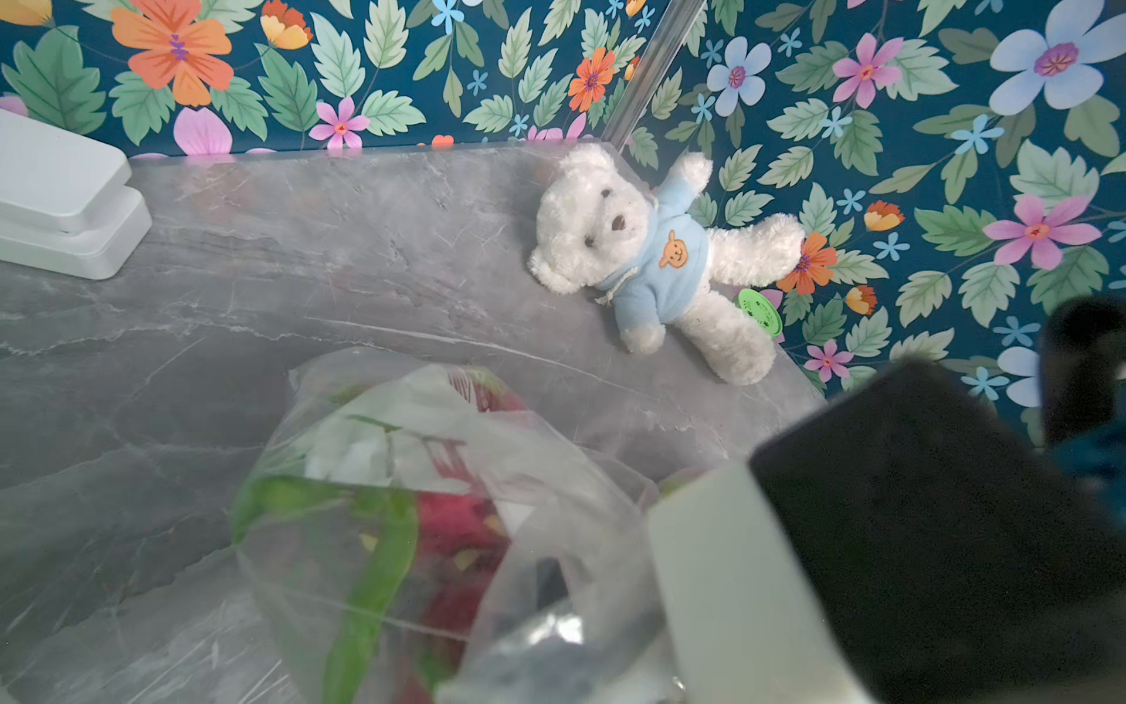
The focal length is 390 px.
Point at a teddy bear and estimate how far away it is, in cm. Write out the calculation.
Location: (619, 240)
Endpoints: (635, 353), (697, 152)
Size in the image = sqrt((697 - 635)^2 + (353 - 152)^2) = 210 px
Actual size: about 22.2 cm
Distance from the camera = focal length * actual size / size in the image = 390 * 22.2 / 210 = 41.2 cm
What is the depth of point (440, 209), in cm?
43.8
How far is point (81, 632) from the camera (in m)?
0.19
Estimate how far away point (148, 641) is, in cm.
19.9
